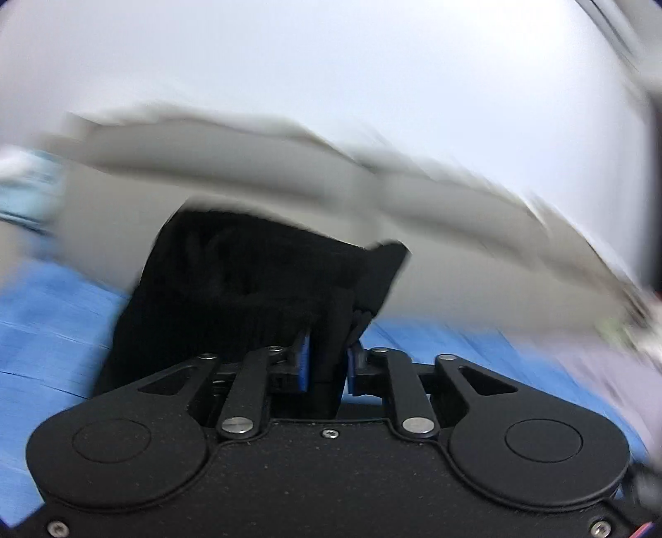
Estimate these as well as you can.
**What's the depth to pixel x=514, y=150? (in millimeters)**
Roughly 882 millimeters

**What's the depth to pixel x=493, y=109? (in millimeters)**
Roughly 827 millimeters

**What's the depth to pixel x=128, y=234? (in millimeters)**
Roughly 474 millimeters

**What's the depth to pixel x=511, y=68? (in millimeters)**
Roughly 787 millimeters

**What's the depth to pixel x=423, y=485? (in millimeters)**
Roughly 43 millimeters

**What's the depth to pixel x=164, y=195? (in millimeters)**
Roughly 508 millimeters

